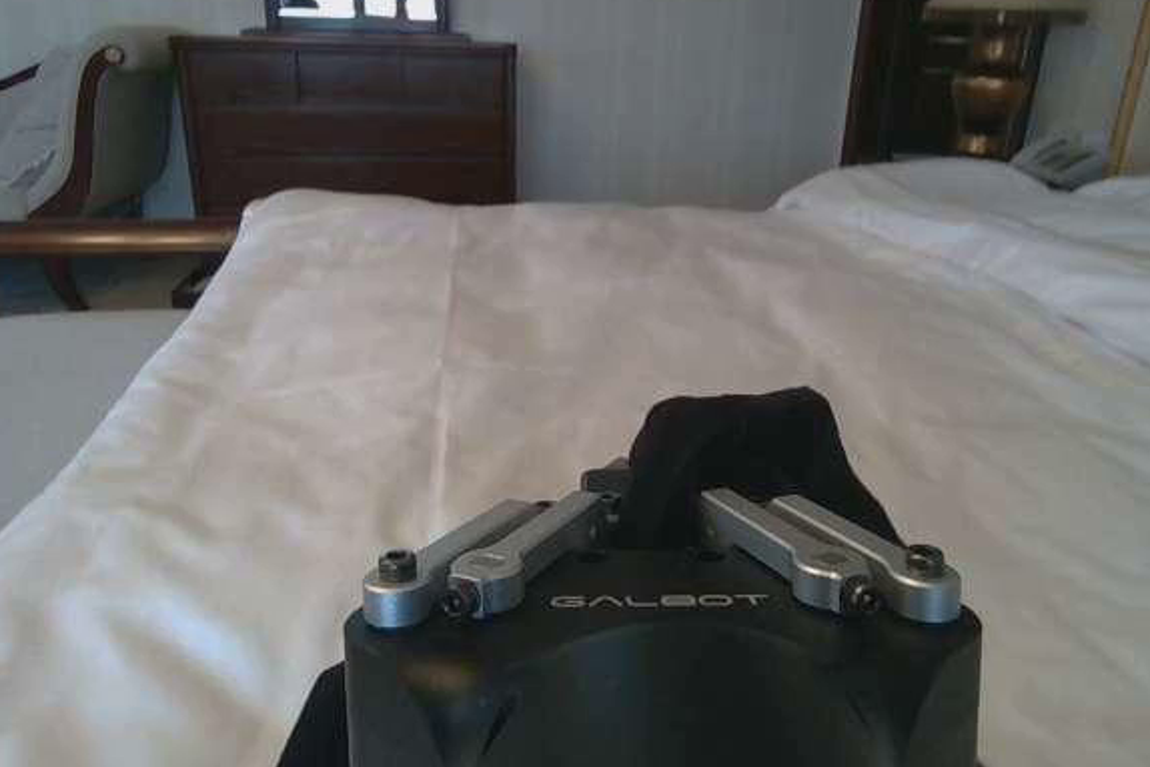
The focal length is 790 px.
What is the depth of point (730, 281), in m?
1.064
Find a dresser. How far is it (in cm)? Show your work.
Pixel: (359, 115)
Edge pixels: (184, 126), (513, 119)
Apparent size = sqrt((513 - 184)^2 + (126 - 119)^2) = 329 px
True size: about 113.6 cm
Depth = focal length * true size / apparent size = 790 * 113.6 / 329 = 272.8 cm
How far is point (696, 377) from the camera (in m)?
0.762
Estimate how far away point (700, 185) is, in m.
3.605
